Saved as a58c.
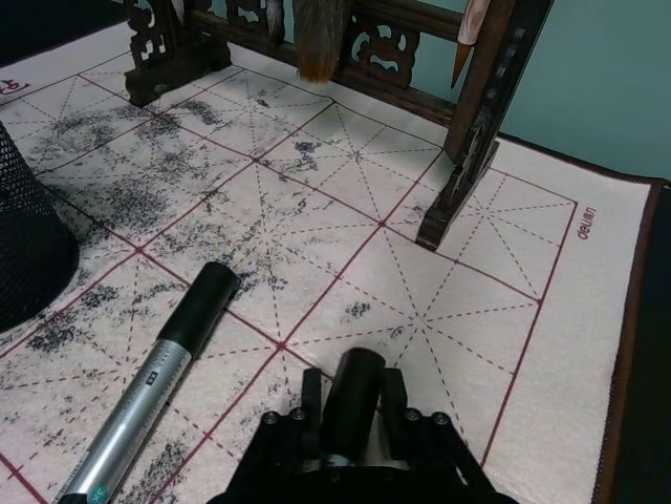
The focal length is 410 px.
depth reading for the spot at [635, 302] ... 224 mm.
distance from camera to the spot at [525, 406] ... 183 mm.
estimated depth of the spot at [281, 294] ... 216 mm.
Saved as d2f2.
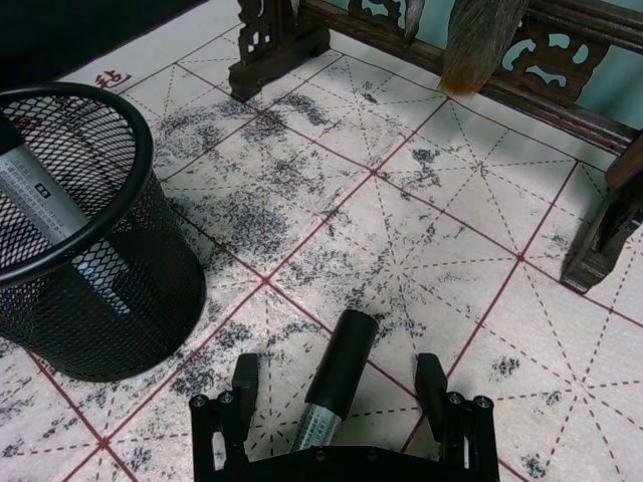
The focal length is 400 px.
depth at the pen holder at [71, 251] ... 108 mm.
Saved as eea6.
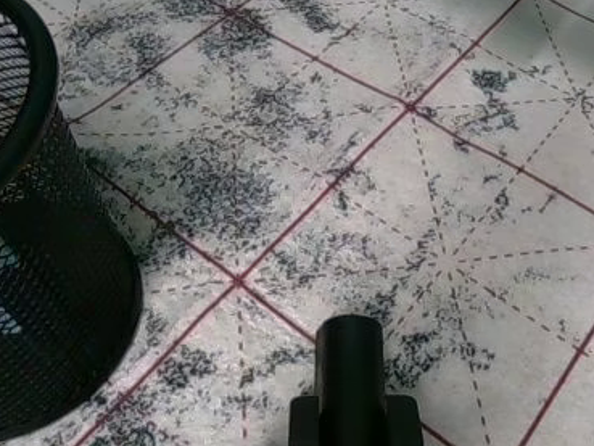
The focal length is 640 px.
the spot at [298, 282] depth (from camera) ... 211 mm.
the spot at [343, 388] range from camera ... 155 mm.
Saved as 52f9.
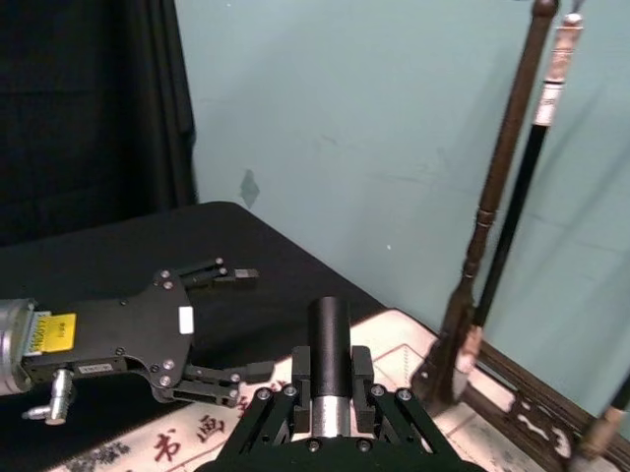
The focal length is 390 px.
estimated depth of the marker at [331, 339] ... 164 mm.
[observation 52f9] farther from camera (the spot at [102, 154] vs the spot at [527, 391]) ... The spot at [102, 154].
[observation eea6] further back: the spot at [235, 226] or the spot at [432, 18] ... The spot at [432, 18].
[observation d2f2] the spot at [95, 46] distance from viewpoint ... 337 mm.
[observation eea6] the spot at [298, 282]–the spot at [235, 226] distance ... 32 mm.
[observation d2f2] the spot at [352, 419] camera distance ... 172 mm.
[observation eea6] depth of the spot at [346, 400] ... 153 mm.
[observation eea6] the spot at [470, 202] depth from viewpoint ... 226 mm.
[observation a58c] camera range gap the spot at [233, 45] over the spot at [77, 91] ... 64 mm.
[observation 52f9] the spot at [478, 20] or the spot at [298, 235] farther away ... The spot at [298, 235].
